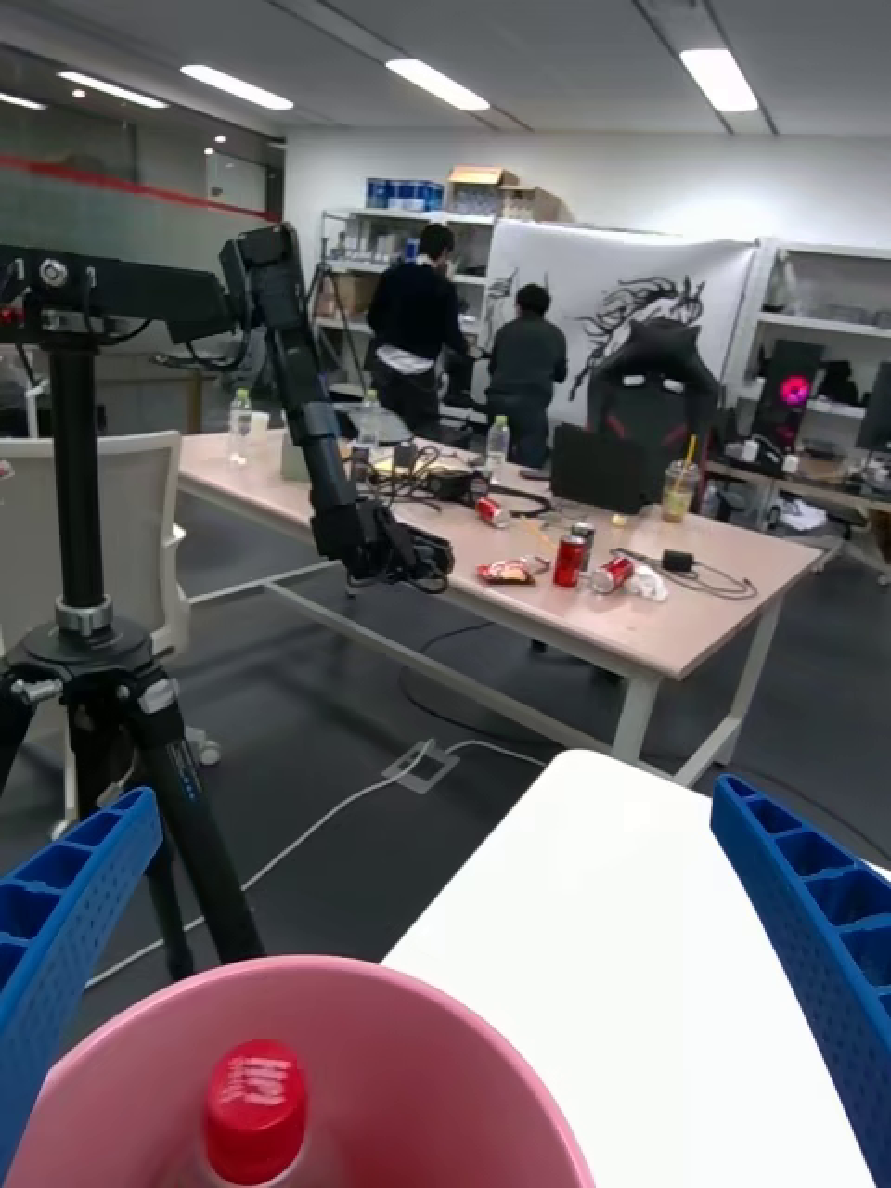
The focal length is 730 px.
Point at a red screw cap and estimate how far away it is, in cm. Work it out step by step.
Location: (255, 1112)
Edges: (203, 1113), (307, 1113)
Size in pixels = 307 - 203 = 104 px
Real size ~ 3.1 cm
Depth = focal length * real size / size in pixels = 730 * 3.1 / 104 = 21.8 cm
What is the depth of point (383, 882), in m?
1.686
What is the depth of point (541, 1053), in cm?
46.5
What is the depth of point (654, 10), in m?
4.016
